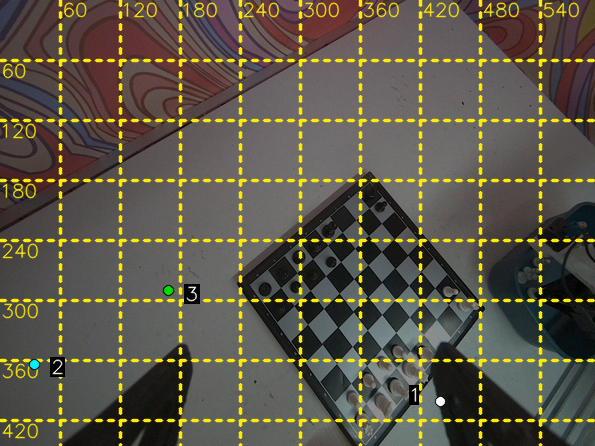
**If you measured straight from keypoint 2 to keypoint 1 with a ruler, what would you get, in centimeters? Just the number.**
48.2

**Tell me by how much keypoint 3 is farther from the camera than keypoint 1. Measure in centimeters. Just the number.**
29.2

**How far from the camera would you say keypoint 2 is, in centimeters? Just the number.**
34.5

